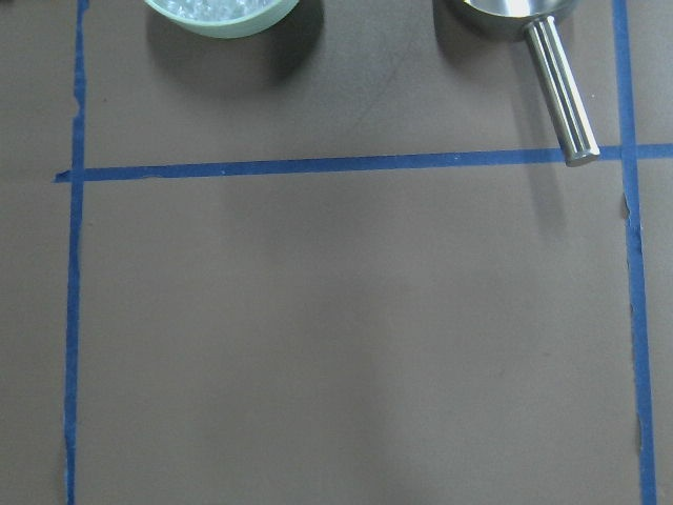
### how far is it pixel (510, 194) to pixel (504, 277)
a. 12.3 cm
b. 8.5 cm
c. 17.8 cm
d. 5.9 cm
d

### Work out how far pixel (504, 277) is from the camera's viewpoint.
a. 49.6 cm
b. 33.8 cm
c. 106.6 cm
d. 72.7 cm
b

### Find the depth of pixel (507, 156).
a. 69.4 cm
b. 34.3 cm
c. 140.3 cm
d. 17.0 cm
b

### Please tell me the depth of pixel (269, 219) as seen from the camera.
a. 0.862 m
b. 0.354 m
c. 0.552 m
b

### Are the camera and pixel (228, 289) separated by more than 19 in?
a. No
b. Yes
a

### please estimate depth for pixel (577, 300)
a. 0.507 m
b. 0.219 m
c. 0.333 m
c

